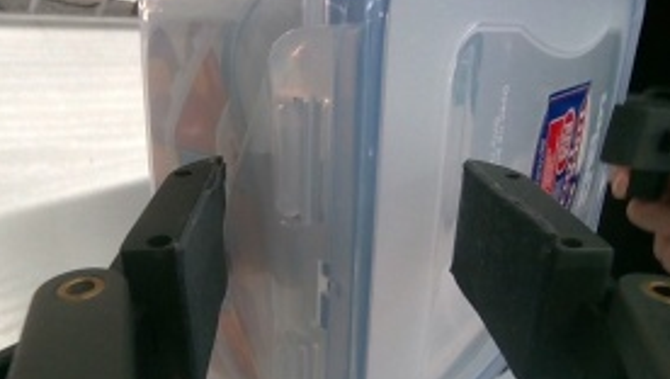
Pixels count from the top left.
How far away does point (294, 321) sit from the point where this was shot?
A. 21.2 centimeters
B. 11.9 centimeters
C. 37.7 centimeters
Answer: B
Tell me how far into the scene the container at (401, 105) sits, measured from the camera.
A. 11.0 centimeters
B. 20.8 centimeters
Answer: A
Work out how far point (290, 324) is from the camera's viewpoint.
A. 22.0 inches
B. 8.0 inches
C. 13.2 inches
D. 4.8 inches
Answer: D
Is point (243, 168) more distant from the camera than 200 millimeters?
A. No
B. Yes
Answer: A
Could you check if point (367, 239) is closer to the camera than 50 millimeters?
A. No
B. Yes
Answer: A
